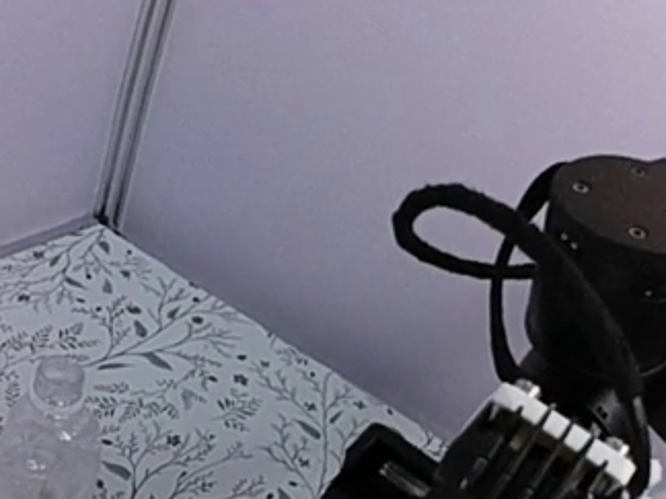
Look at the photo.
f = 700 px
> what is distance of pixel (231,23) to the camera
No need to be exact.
approx. 82 centimeters
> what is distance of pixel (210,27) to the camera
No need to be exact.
approx. 83 centimeters
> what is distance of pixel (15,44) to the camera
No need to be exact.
approx. 68 centimeters
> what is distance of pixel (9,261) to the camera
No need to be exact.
approx. 76 centimeters
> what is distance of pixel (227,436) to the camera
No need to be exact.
approx. 65 centimeters
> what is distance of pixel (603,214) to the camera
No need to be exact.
approx. 20 centimeters
